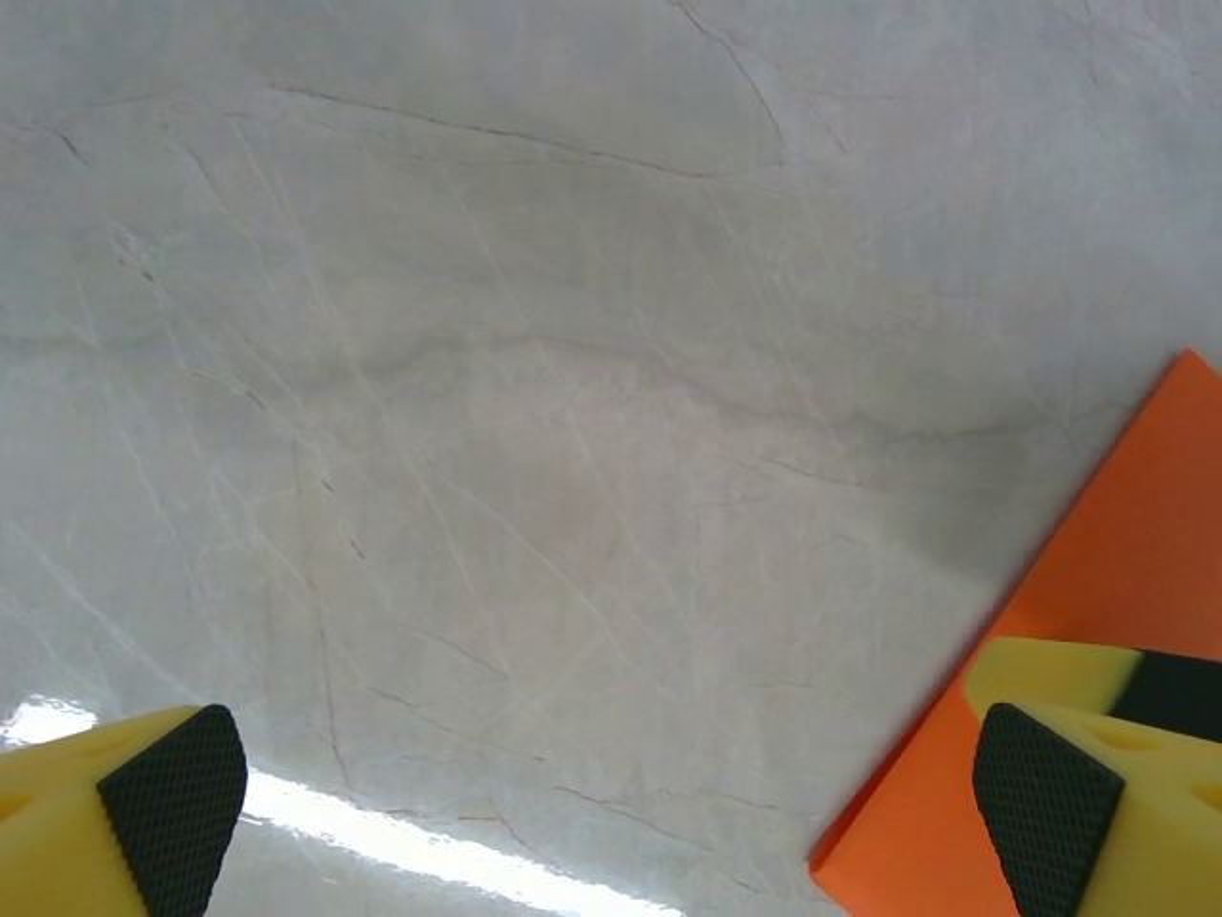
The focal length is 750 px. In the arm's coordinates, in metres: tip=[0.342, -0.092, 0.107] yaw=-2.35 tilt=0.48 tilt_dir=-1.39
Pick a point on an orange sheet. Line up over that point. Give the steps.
Orange sheet: at (1127, 574)
Spot straight below the gripper: (495, 586)
Offset right in the picture ~ 0.192 m
Offset up in the picture ~ -0.009 m
Picture right, in the arm's axes = (cos(yaw), sin(yaw)) = (cos(-2.35), sin(-2.35)) = (-0.703, -0.711)
Picture up, in the arm's axes = (-sin(yaw), cos(yaw)) = (0.711, -0.703)
Move = offset right * picture right + offset up * picture up = 0.192 * (-0.703, -0.711) + (-0.009) * (0.711, -0.703) = (-0.141, -0.130) m
Target = tip + move = (0.342, -0.092) + (-0.141, -0.130) = (0.201, -0.222) m
Length of the move = sqrt((-0.141)**2 + (-0.130)**2) = 0.192 m
Lined up before the move (within 0.02 m)? 0.192 >= 0.02, so no
